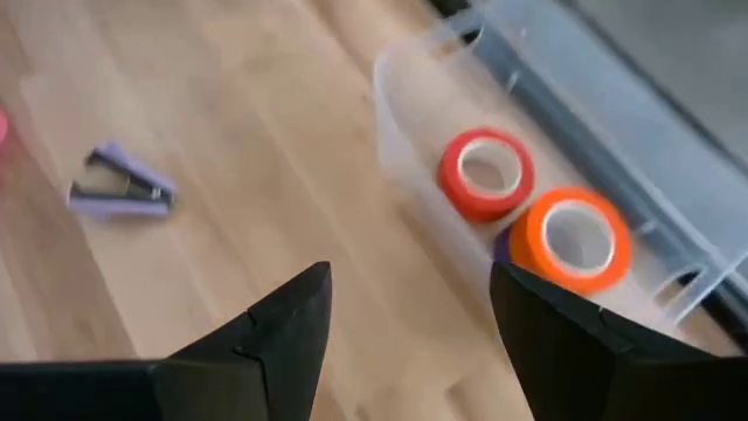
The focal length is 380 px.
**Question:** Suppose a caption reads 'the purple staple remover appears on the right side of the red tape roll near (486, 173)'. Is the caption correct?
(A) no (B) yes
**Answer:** (A) no

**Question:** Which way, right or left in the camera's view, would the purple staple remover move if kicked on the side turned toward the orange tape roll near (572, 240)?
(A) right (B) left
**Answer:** (B) left

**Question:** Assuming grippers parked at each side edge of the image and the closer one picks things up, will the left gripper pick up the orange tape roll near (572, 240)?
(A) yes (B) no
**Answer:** (B) no

